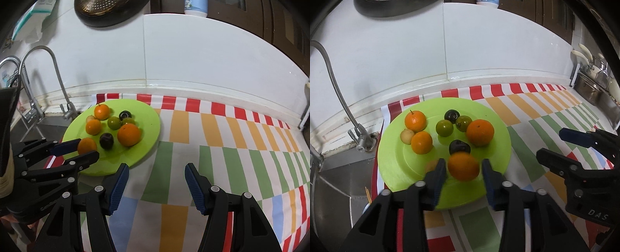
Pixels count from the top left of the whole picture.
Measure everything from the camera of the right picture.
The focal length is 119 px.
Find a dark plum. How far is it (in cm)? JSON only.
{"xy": [459, 147], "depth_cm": 15.5}
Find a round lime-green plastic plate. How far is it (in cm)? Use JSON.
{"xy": [391, 155], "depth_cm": 16.1}
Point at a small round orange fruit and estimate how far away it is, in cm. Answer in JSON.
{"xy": [463, 166], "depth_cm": 10.9}
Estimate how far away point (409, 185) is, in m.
0.13
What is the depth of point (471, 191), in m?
0.13
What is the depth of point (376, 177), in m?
0.15
